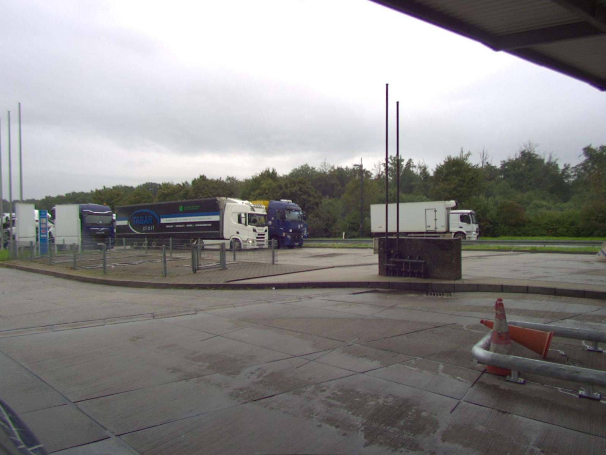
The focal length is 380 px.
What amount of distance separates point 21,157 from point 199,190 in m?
35.6

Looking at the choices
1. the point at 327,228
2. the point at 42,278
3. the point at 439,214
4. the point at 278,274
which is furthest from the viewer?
the point at 327,228

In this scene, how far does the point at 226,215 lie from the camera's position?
95.0ft

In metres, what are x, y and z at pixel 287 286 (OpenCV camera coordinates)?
(-0.39, 1.44, 9.50)

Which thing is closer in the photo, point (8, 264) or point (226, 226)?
point (8, 264)

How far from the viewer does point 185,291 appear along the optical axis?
9.68 m

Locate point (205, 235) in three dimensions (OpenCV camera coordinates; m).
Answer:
(-7.81, 0.63, 30.18)

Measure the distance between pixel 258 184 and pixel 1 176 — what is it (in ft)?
103

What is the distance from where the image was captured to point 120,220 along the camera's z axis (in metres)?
35.8

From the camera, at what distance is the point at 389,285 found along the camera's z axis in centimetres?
938

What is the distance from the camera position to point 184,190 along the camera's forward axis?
61330 millimetres

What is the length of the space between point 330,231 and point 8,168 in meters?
35.9

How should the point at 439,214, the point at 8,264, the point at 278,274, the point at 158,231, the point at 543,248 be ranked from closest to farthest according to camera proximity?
the point at 278,274 → the point at 8,264 → the point at 543,248 → the point at 158,231 → the point at 439,214

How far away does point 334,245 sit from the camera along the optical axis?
32.8 meters

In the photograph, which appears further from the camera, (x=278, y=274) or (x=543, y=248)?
(x=543, y=248)

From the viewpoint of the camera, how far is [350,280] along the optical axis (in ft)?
32.8

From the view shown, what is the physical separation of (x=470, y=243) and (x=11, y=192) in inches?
1312

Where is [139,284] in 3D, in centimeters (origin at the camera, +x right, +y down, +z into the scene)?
(-450, 152, 1042)

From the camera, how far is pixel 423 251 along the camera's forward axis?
10.0 metres

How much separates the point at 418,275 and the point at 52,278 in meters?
12.2

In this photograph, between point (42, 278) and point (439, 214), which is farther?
point (439, 214)

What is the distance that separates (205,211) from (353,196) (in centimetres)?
2547

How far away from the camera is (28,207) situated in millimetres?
21548
